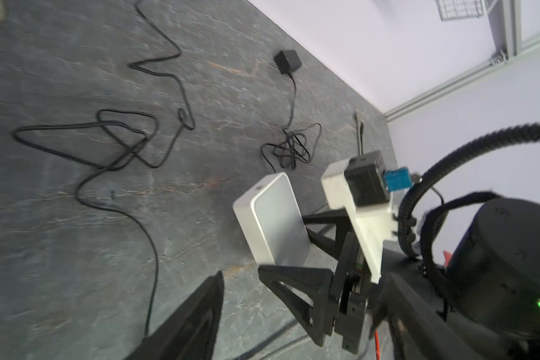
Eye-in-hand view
Q: Aligning with the black power lead at pixel (128, 155). Lateral correction? Vertical correction?
A: Left: 0.164 m, up: 0.003 m.
Q: Along the gripper's pointing direction, how far is the fingertip plane from the black power lead at pixel (128, 155)?
A: Around 0.133 m.
